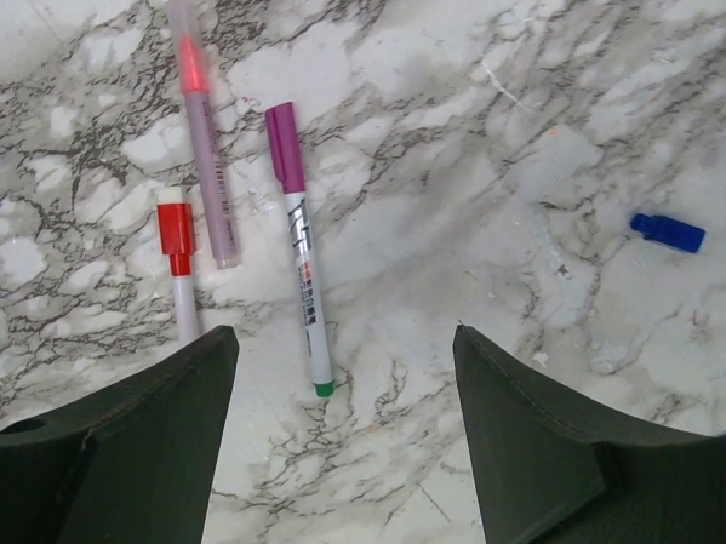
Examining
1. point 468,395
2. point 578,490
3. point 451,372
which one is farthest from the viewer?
point 451,372

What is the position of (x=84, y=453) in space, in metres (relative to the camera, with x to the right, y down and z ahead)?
(-0.040, 0.026, 0.068)

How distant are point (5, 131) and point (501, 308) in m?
0.251

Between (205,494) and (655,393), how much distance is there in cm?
23.6

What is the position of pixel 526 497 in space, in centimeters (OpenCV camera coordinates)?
(2.9, 4.0, 8.2)

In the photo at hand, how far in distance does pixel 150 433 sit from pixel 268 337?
0.487 ft

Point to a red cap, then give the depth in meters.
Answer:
[179,265], 0.222 meters

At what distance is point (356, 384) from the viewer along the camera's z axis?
0.242m

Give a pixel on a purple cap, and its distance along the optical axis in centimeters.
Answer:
(287, 152), 21.5 centimeters

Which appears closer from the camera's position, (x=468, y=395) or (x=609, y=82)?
(x=468, y=395)

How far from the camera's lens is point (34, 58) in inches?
8.52

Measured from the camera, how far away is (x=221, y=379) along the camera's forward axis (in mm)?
132

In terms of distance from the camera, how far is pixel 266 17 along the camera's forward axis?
0.218 metres

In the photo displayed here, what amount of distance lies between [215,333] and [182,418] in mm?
36

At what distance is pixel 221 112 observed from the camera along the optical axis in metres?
0.223

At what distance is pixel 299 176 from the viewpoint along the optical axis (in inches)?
8.61

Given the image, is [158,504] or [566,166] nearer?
[158,504]

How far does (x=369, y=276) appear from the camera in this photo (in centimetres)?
23.6

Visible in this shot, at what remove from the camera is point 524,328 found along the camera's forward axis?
24.2 centimetres
